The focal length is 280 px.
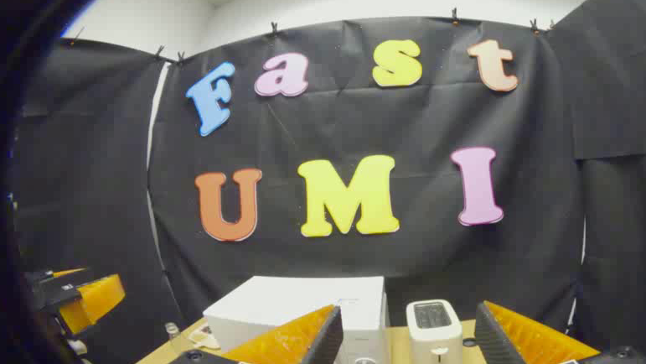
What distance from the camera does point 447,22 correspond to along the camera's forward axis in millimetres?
920

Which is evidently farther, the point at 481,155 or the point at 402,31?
the point at 402,31

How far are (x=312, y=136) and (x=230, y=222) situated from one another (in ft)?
1.584

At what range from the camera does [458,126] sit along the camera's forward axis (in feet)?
2.851

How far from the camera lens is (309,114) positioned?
1.011 metres

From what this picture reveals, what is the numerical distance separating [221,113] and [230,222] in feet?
1.623

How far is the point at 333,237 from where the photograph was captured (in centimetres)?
96.5

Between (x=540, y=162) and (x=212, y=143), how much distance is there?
1284 millimetres

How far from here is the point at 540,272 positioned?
2.330 ft

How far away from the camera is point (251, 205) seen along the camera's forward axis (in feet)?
3.332

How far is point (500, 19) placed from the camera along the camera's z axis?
0.851 meters

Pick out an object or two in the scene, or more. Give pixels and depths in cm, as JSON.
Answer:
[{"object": "microwave oven", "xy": [365, 327], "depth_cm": 42.7}, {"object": "white toaster", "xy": [434, 336], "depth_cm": 45.5}]

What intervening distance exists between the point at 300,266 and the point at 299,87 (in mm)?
784

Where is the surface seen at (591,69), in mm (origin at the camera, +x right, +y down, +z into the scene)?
(937, -543, 533)

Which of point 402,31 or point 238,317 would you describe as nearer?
point 238,317

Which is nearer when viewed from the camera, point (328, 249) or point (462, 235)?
point (462, 235)

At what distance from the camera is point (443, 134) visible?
2.893 feet

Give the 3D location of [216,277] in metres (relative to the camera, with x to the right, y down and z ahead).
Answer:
(-0.446, 0.399, 0.945)
